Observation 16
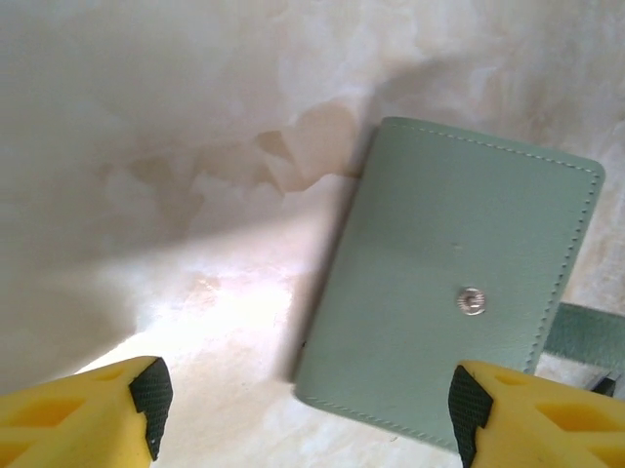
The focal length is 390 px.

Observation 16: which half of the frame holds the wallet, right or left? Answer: right
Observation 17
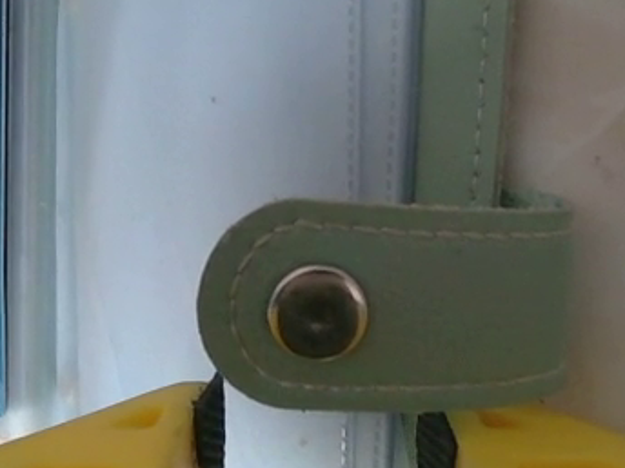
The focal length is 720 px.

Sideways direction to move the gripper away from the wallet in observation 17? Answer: right
